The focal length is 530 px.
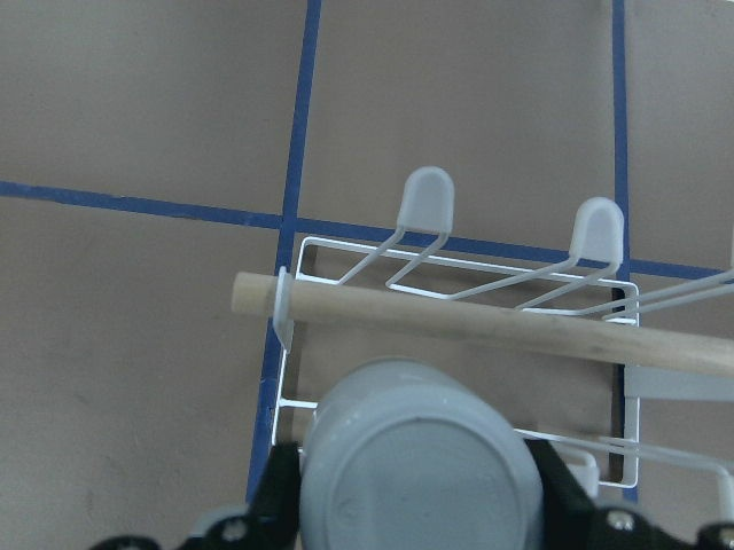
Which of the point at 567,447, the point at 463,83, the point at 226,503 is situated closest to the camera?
the point at 226,503

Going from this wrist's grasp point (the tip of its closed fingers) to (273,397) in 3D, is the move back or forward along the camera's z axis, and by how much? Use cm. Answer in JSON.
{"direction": "forward", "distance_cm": 16.5}

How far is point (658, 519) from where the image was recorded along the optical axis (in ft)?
1.095

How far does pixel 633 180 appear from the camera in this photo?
383mm

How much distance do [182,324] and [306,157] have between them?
0.447ft

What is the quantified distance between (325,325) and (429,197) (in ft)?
0.530

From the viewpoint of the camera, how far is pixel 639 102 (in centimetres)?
39.8

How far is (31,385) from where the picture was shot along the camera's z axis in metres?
0.313

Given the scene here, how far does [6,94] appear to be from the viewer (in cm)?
34.8

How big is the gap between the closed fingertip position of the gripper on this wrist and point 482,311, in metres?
0.055

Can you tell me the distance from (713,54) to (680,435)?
0.295m

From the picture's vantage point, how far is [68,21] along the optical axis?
0.364 meters

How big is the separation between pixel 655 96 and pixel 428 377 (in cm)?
35.9

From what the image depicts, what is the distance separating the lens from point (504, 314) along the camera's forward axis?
0.174 meters

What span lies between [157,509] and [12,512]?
3.17 inches

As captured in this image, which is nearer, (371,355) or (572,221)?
(371,355)

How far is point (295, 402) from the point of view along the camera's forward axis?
0.318 meters

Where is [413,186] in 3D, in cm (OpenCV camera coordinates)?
(1.5, -3.2, 19.7)

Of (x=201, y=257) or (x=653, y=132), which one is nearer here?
(x=201, y=257)

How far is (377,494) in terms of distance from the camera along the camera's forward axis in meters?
0.135

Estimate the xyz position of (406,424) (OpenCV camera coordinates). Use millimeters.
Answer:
(8, 39, 137)

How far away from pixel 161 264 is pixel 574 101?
1.026 feet

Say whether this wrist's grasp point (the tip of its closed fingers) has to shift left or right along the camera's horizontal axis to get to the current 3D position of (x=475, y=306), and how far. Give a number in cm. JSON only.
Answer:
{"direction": "right", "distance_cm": 2.3}

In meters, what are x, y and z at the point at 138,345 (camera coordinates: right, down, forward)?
(-0.144, 0.045, 0.324)

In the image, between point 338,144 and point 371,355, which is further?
point 338,144

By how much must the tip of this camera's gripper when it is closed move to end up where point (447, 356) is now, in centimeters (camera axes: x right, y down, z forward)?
(3.7, -0.5, 18.2)

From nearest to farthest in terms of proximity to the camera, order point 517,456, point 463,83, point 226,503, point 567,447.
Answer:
point 517,456, point 226,503, point 567,447, point 463,83
